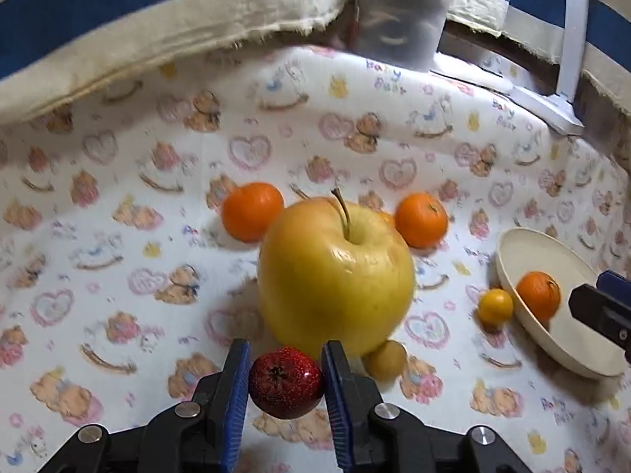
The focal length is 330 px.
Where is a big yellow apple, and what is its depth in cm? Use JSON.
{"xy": [335, 275], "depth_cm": 14.1}
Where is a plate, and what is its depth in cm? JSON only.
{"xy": [532, 249], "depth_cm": 28.4}
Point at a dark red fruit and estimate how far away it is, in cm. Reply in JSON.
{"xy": [285, 380], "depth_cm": 10.5}
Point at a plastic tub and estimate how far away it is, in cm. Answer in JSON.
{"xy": [391, 17], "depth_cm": 19.6}
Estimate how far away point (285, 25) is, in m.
0.18
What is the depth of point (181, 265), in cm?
23.0
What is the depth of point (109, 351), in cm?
16.9
